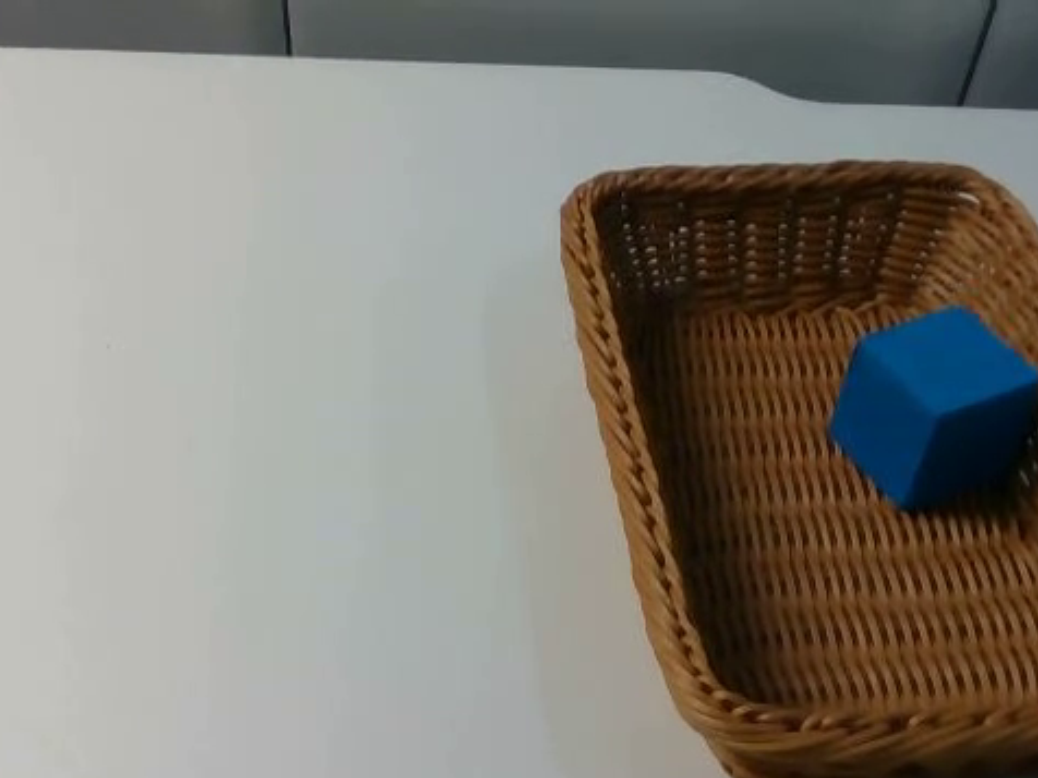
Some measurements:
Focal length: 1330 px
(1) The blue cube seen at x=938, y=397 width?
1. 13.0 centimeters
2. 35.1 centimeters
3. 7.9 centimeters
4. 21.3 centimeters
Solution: 3.
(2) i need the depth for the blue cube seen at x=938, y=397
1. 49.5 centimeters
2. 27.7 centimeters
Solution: 1.
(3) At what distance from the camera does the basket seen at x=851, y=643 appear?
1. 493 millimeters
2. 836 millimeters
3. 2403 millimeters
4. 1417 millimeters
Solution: 1.
